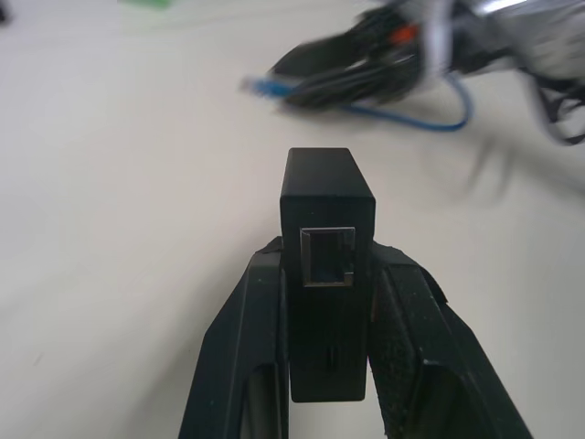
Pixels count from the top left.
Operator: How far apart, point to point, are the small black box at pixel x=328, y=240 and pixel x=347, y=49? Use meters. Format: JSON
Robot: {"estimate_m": 0.245}
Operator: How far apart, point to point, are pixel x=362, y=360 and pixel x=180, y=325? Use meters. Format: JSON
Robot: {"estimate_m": 0.082}
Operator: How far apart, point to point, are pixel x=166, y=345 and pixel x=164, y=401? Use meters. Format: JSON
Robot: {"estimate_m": 0.020}
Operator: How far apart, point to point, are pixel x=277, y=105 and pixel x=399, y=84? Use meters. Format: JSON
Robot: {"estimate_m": 0.088}
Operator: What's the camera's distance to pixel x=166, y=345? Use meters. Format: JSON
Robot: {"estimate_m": 0.134}
